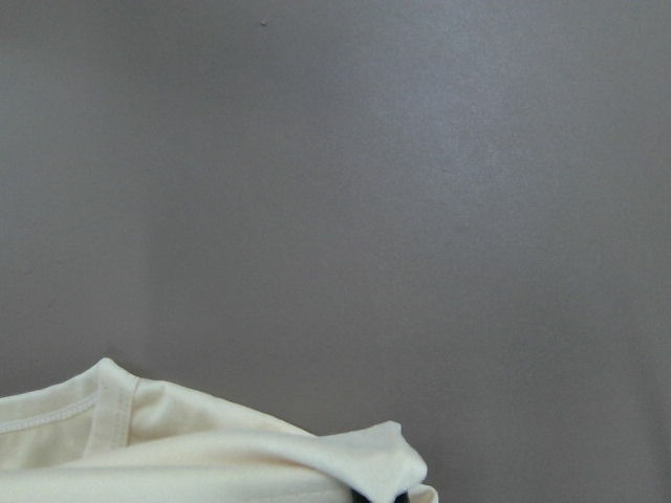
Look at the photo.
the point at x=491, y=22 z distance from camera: 9.3 in.
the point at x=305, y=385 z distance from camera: 8.5 in.
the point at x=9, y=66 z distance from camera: 10.5 in.
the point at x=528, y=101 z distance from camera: 8.9 in.
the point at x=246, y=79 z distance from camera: 9.7 in.
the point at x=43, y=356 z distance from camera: 9.2 in.
